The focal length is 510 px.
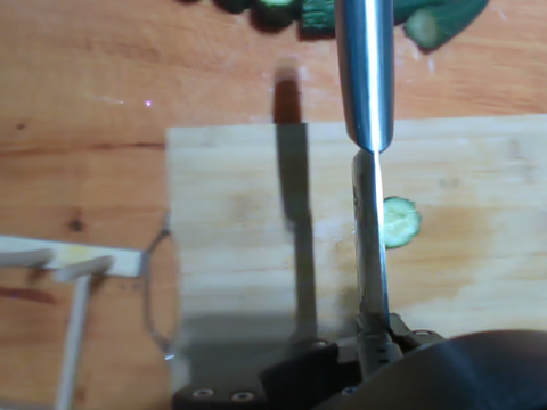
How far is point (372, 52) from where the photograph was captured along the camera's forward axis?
0.609 feet

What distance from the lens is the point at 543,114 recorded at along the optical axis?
16.00 inches

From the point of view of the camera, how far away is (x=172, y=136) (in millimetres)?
394

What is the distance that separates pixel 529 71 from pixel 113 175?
0.349 meters

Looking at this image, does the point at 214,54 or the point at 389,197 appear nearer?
the point at 389,197

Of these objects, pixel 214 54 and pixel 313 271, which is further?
pixel 214 54

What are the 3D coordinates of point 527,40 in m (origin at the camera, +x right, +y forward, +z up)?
(0.212, 0.427, 0.138)

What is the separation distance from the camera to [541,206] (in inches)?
15.80

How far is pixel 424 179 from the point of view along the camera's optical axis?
399mm

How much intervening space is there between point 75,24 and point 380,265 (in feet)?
1.120

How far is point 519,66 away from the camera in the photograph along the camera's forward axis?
1.394 ft

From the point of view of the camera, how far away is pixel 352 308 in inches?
15.34

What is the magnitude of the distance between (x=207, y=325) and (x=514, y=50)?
33.4 centimetres

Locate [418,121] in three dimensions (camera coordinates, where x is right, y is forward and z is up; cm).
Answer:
(11.4, 40.3, 6.6)

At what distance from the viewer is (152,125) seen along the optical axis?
40.9 centimetres

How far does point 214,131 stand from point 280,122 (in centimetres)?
5.5

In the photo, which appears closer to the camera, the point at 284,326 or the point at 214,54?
the point at 284,326

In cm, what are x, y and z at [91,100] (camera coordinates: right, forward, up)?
(-14.1, 40.8, 8.1)

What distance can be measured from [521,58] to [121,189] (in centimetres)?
34.3

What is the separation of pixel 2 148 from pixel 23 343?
0.148 m

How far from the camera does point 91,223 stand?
40.2 cm
